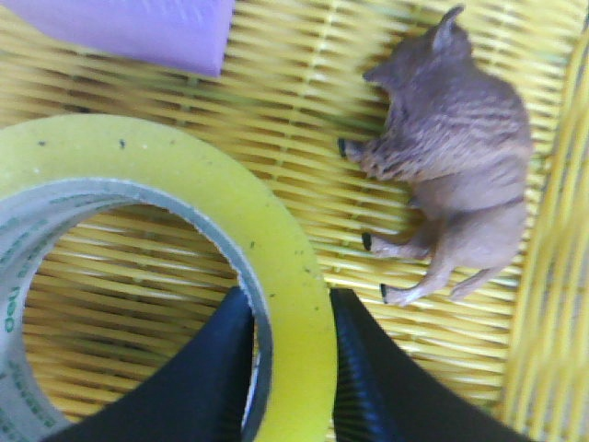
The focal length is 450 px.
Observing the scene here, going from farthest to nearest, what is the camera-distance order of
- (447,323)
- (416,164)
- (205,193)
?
(447,323) > (416,164) > (205,193)

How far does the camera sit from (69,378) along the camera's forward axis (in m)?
0.160

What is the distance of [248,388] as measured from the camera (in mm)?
104

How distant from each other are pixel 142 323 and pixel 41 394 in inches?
1.46

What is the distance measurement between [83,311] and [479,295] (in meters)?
0.144

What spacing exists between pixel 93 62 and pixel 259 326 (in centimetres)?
11.5

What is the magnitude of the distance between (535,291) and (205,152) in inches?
5.28

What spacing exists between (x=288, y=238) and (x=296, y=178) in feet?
0.231

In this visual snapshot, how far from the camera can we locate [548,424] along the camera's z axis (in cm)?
15.3

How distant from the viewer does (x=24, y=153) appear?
9.4cm

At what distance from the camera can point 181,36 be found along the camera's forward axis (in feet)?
0.387

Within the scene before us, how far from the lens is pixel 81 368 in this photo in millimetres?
161

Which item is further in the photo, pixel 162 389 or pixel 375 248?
pixel 375 248

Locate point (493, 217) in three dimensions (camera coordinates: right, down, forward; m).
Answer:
(0.065, 0.002, 0.147)

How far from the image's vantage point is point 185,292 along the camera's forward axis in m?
0.163

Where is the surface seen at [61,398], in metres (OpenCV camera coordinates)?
(-0.080, 0.065, 0.159)

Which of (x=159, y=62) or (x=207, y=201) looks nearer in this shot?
(x=207, y=201)

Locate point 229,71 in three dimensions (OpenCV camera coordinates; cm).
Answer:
(-2.2, -5.0, 16.3)

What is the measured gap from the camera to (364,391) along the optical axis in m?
0.076

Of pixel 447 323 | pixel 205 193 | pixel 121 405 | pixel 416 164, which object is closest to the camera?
pixel 121 405

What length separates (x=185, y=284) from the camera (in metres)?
0.164

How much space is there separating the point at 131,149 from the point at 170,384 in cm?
4.8

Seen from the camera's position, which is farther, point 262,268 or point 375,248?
point 375,248
